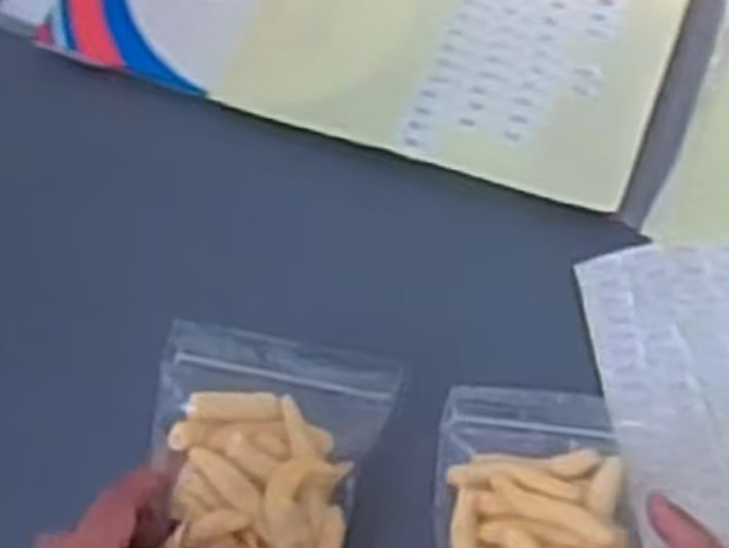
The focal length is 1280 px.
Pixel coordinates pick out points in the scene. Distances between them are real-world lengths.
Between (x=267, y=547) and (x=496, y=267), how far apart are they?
7.45 inches

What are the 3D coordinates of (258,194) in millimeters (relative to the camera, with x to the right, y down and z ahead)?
(-53, -40, 651)

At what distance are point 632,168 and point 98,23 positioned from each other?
28.4 cm

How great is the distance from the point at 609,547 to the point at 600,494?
2.2 centimetres

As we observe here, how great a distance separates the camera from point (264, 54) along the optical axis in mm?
666

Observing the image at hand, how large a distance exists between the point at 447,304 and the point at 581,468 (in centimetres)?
14.9

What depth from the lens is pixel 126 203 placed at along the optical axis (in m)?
0.657

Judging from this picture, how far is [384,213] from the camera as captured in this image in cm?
63.8

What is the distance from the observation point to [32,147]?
0.648 m

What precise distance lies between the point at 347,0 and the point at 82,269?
19.4 centimetres

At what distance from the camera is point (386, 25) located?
66.5 centimetres

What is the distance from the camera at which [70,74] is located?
0.660m

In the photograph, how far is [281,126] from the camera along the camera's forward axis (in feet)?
2.138

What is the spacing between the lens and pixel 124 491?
499 mm

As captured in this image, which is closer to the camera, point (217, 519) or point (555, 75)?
point (217, 519)

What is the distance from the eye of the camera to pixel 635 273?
60.2 centimetres

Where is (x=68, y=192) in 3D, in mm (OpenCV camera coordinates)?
(-148, -40, 651)

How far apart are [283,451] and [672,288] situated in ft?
0.666

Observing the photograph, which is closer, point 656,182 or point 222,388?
point 222,388

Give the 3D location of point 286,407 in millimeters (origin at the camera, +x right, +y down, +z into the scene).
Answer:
(-32, 55, 533)
